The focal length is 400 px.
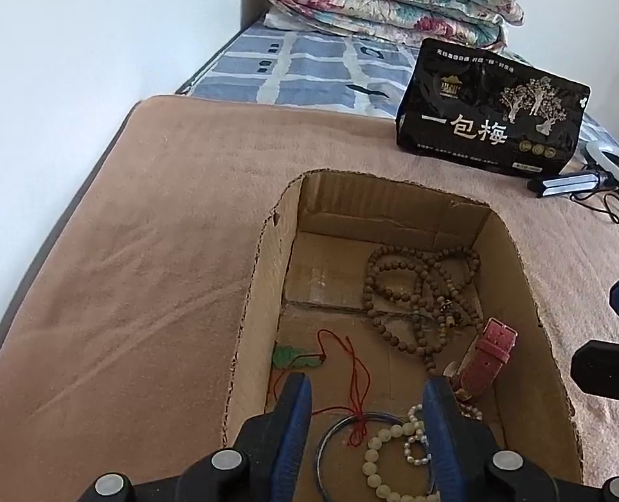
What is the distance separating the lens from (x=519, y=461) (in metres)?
0.066

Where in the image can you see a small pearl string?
[415, 438]

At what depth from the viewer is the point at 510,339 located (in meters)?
0.205

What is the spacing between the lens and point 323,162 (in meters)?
0.433

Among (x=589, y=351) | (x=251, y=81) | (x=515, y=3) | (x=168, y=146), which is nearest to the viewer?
(x=589, y=351)

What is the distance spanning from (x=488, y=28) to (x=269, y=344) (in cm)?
112.9

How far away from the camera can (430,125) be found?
0.444m

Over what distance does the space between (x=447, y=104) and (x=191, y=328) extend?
1.207ft

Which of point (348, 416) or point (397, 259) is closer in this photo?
point (348, 416)

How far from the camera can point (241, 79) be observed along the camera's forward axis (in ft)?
2.159

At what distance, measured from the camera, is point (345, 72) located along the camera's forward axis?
28.26 inches

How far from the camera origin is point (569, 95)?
394 mm

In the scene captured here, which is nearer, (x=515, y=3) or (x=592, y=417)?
(x=592, y=417)

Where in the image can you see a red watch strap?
(488,359)

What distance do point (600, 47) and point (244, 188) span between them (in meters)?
1.835

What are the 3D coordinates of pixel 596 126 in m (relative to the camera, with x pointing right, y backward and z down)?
(0.752, -0.826, -0.359)

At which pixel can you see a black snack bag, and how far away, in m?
[492,112], 0.424 m

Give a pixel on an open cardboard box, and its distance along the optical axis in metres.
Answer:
(260, 291), 0.229 metres

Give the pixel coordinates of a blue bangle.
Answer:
(328, 489)

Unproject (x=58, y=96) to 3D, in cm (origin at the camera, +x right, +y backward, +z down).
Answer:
(-24.6, -30.5, -15.1)

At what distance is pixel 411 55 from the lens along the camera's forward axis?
3.021 feet

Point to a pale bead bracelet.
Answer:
(382, 470)

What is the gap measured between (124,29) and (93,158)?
0.167 m
